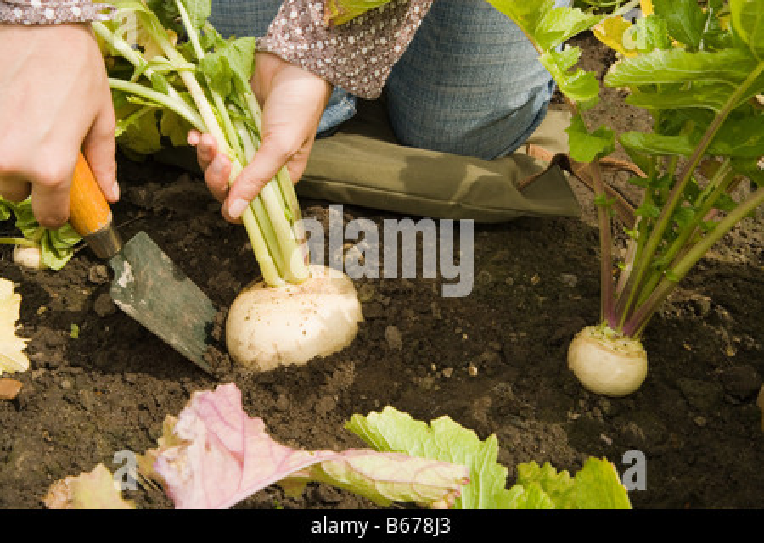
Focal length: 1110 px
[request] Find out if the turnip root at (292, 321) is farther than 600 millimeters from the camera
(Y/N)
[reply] Y
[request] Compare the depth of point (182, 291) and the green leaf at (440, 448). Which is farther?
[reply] point (182, 291)
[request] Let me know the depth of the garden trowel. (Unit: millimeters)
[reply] about 896 millimeters
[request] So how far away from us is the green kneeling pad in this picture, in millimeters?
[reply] about 1018 millimeters
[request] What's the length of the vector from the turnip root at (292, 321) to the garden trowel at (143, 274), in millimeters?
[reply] about 127 millimeters
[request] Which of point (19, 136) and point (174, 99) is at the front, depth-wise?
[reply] point (19, 136)
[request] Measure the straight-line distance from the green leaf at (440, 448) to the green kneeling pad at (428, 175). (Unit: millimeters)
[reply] about 331 millimeters
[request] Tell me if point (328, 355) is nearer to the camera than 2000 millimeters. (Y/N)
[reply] Y
